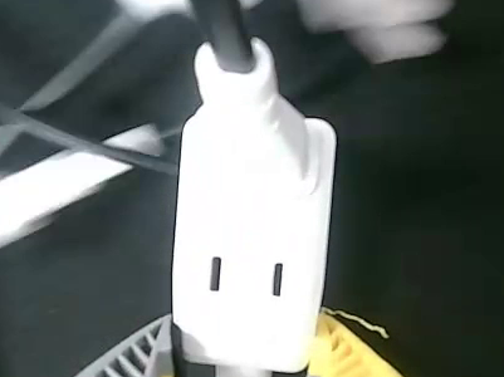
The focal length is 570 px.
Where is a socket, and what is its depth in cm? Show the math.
Location: (253, 248)
Endpoints: (176, 214), (326, 224)
Size in the image = sqrt((326 - 176)^2 + (224 - 214)^2) = 150 px
True size: about 2.8 cm
Depth = focal length * true size / size in the image = 570 * 2.8 / 150 = 10.6 cm
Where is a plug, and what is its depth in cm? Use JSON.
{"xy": [25, 205], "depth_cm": 14.7}
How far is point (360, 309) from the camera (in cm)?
13.2
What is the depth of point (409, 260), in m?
0.13
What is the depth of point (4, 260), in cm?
14.9
